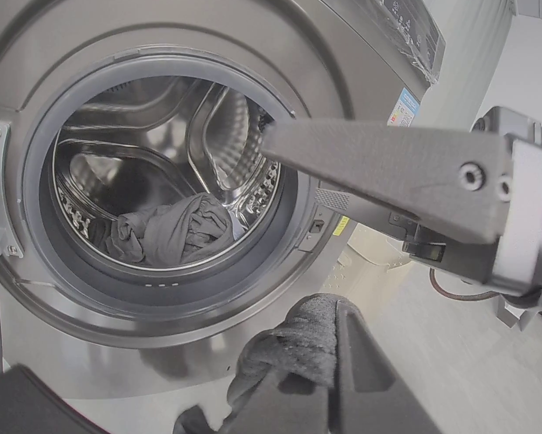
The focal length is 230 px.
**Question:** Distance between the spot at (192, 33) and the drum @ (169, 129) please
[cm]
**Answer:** It comes to 32.5cm.

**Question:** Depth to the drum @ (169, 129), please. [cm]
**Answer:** Close to 44.0cm.

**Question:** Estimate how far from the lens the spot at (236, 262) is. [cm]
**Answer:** Around 39.0cm.

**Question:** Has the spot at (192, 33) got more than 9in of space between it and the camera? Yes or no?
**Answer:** No

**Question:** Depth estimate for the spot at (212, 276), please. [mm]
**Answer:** Somewhere near 376mm.

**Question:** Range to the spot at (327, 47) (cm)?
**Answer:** Maybe 18.6cm.

